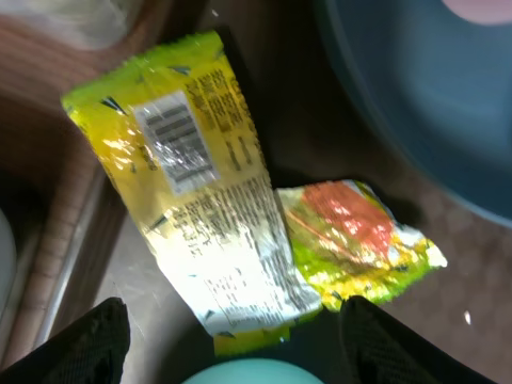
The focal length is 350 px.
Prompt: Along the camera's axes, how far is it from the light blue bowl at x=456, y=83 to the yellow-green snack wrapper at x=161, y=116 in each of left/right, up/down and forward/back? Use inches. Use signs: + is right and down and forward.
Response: -4.6, +0.8, -1.3

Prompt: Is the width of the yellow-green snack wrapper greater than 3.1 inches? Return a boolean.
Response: False

